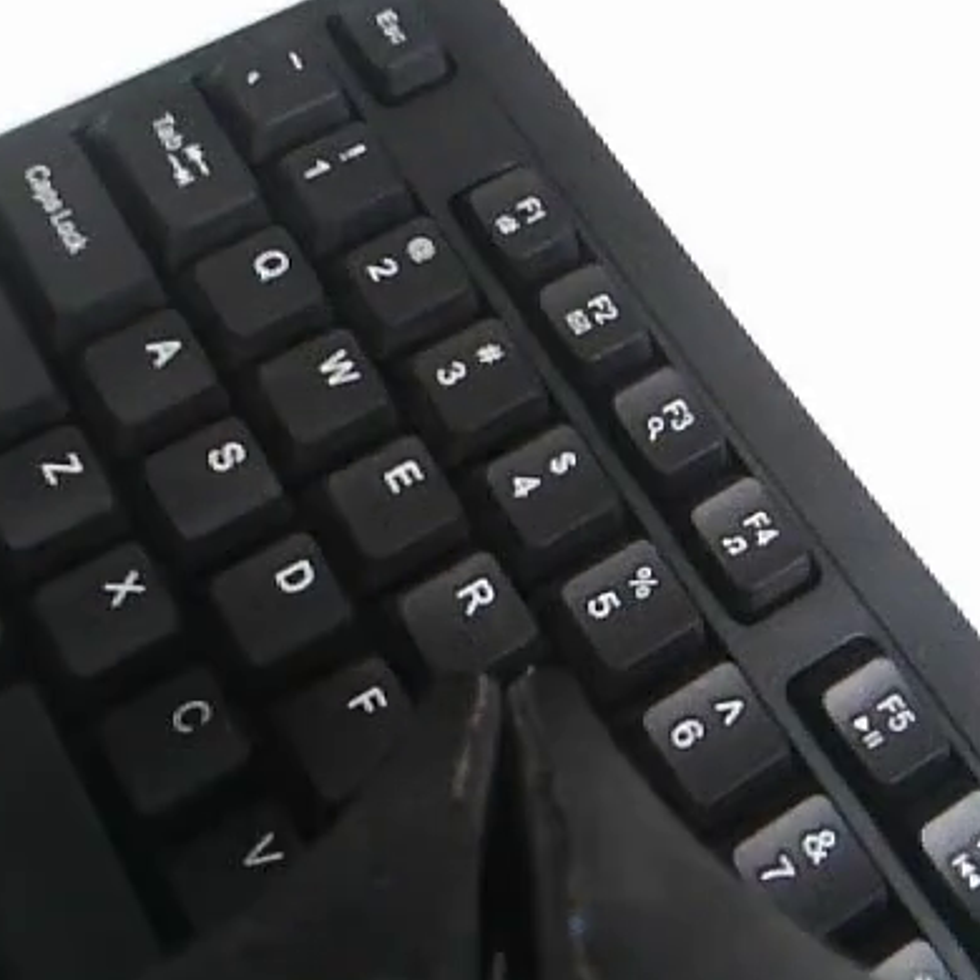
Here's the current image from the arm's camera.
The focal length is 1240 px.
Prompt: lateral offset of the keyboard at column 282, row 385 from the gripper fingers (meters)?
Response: 0.028 m left

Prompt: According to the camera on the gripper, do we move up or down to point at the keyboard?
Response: Up

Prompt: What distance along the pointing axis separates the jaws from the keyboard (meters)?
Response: About 0.061 m

